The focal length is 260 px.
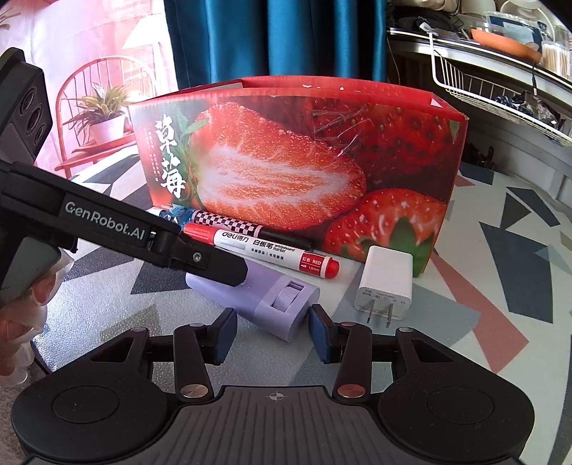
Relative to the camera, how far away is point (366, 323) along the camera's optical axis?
161 mm

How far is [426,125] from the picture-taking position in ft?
0.403

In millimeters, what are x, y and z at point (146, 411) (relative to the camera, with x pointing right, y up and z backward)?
(-28, -36, -46)

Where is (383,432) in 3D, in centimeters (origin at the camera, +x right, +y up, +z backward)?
(2.3, -3.8, -4.2)

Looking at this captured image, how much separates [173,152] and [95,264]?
13.4 centimetres

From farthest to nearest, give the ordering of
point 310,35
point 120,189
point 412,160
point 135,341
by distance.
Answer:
point 310,35
point 120,189
point 412,160
point 135,341

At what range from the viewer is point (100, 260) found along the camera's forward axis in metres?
0.226

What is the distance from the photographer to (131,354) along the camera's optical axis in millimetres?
68

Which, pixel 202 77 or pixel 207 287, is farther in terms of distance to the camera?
pixel 202 77

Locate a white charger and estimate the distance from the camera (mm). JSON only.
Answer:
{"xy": [386, 283], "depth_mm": 158}

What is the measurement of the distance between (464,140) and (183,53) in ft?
2.084

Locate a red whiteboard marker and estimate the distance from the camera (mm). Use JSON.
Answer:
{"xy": [272, 250], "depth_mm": 202}

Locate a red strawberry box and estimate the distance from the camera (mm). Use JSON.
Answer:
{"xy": [286, 172], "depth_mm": 188}

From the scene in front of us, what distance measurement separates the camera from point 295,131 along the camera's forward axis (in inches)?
6.52

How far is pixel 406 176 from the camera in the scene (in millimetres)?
148

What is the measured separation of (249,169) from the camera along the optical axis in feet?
0.663

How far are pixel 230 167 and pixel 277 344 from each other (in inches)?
5.58

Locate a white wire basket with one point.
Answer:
(493, 97)

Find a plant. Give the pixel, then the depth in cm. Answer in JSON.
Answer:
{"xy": [104, 111], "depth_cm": 72.2}

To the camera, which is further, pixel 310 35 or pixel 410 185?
pixel 310 35

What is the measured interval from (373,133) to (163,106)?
0.180 m

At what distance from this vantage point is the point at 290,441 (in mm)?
42
